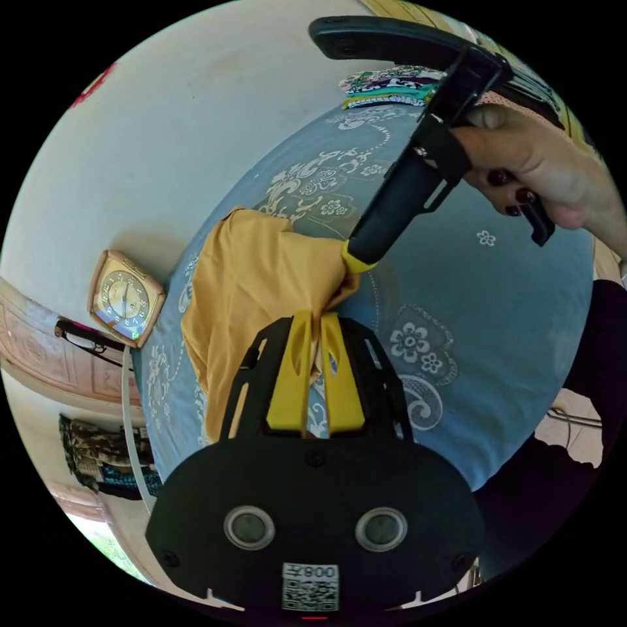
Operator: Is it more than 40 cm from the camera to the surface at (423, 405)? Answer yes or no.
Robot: No
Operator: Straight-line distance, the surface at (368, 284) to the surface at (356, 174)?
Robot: 27.8 cm
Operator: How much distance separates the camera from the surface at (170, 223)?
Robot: 62.0 cm
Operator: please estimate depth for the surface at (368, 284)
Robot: 24.0 cm
